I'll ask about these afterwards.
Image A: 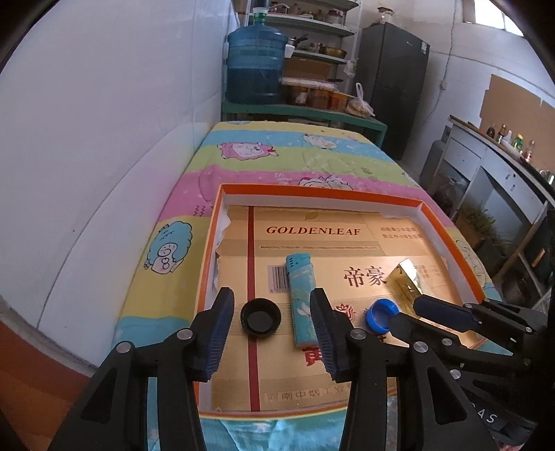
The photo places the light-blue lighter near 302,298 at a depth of 16.3 centimeters.
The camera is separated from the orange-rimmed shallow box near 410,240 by 24.7 centimeters.
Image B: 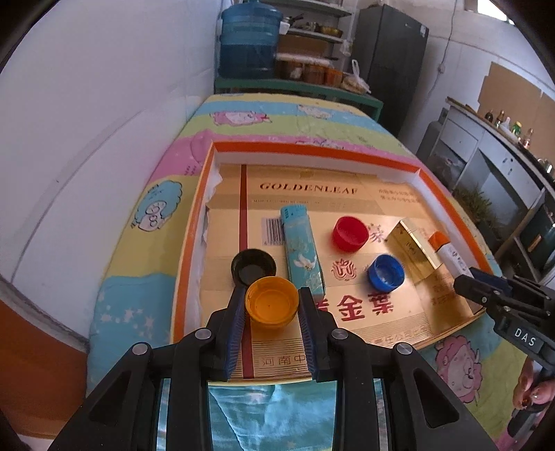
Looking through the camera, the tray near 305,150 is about 23.8 centimeters away.
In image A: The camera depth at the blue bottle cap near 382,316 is 16.3 centimeters.
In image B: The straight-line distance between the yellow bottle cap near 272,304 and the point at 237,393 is 6.0 centimeters.
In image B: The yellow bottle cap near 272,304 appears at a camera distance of 12.3 centimeters.
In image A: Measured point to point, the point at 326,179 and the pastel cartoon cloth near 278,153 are 12.6 centimeters apart.
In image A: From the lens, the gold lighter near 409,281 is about 17.9 centimeters away.
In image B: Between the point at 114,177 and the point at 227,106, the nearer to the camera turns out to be the point at 114,177.
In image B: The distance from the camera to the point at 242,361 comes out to 11.2 centimeters.
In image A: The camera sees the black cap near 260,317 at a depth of 15.3 centimeters.
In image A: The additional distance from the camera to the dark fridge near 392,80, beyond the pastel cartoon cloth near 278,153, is 92.7 centimeters.
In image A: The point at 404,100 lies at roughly 146.7 centimeters from the camera.
